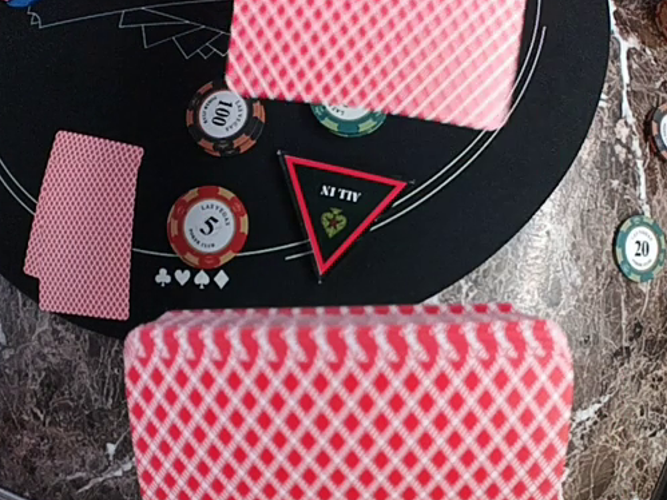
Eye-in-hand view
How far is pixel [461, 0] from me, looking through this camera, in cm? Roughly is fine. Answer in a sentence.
In this image, the depth of pixel [461, 0] is roughly 7 centimeters.
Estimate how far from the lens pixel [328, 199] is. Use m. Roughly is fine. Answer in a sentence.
The range from the camera to pixel [328, 199] is 0.22 meters.
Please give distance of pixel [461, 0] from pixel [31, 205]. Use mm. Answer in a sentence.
The distance of pixel [461, 0] from pixel [31, 205] is about 260 millimeters.
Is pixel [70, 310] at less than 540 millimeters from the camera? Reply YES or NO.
YES
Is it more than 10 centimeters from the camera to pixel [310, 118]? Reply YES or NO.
YES
